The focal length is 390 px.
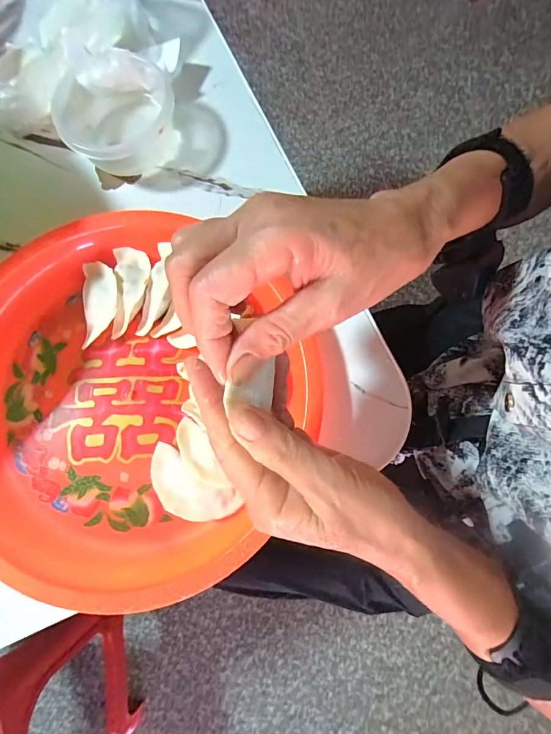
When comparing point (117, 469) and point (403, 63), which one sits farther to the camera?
point (403, 63)

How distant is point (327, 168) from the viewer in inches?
41.84

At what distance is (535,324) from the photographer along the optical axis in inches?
8.73

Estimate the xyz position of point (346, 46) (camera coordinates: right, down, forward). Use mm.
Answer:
(191, -860, 1041)

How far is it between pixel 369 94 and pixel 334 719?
1.52 meters

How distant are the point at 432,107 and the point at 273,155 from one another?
0.91 m

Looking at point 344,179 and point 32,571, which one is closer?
point 32,571

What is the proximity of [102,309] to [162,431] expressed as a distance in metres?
0.11

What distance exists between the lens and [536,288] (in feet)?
0.77

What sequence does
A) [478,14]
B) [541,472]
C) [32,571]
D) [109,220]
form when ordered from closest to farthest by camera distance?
[541,472], [32,571], [109,220], [478,14]

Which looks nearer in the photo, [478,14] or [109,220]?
[109,220]

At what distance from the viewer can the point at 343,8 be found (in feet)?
3.41

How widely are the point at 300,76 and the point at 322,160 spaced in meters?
0.25

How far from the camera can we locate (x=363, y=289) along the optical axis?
0.584ft

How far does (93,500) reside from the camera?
0.993 ft

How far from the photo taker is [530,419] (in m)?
0.21

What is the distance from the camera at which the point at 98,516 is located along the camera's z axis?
0.30 m

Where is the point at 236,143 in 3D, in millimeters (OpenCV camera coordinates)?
(-37, -210, 366)

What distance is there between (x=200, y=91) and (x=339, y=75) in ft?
2.94

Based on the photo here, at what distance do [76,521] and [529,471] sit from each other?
12.45 inches

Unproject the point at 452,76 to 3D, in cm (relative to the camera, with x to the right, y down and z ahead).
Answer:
(46.1, -75.7, 101.0)

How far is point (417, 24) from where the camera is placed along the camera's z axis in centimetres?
101.7

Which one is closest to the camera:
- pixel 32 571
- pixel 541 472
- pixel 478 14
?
pixel 541 472
